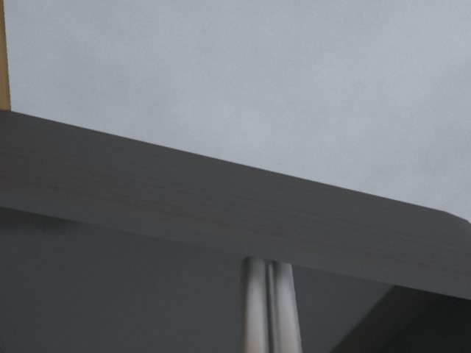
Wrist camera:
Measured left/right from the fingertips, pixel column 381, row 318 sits nine centimetres to the right.
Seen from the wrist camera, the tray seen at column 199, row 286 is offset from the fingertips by four centimetres to the left.
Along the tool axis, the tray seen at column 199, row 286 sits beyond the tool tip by four centimetres.
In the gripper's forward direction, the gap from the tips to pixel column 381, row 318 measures four centimetres.
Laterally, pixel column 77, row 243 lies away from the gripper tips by ten centimetres to the left.
